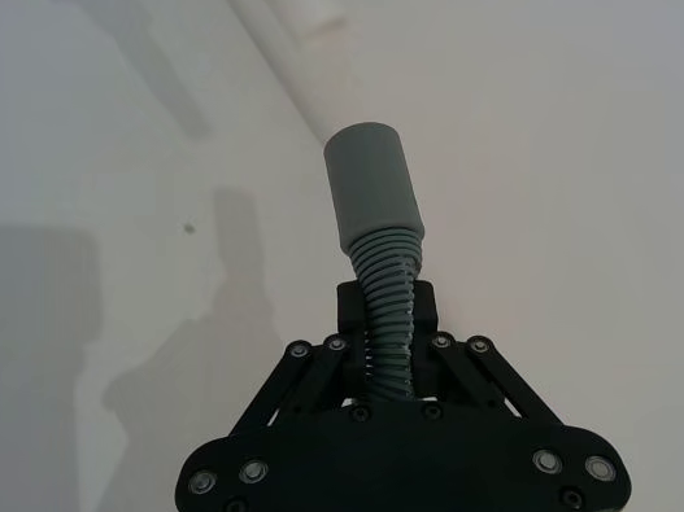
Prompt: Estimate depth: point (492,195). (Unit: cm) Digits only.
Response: 34.4

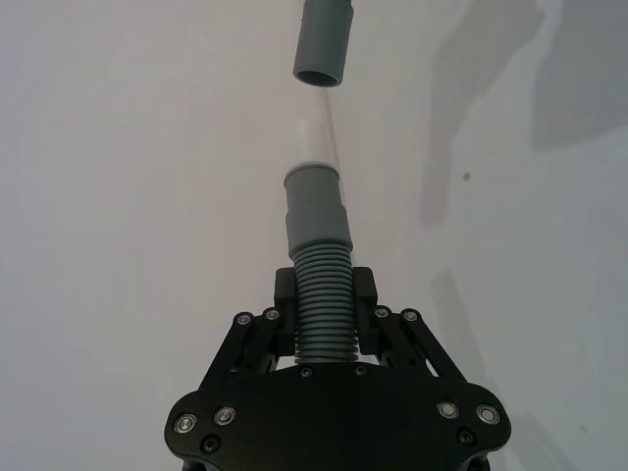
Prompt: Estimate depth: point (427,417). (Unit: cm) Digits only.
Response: 9.2

